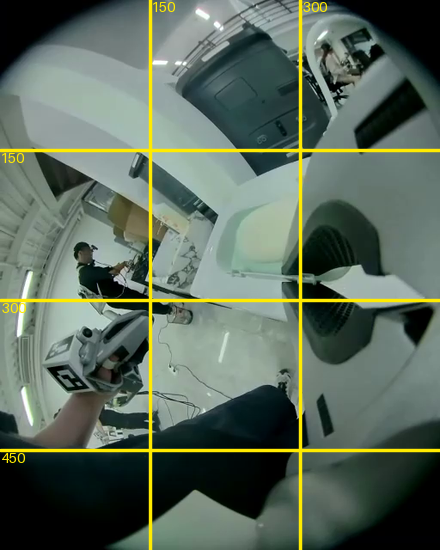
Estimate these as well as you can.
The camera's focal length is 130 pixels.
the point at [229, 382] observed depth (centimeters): 94.3
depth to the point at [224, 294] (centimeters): 33.7
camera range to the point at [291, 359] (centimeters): 73.5
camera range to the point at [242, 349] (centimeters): 101.5
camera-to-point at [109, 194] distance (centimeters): 144.3
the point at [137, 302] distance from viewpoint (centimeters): 131.0
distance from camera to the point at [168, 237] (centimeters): 102.9
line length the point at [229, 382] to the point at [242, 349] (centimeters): 33.2
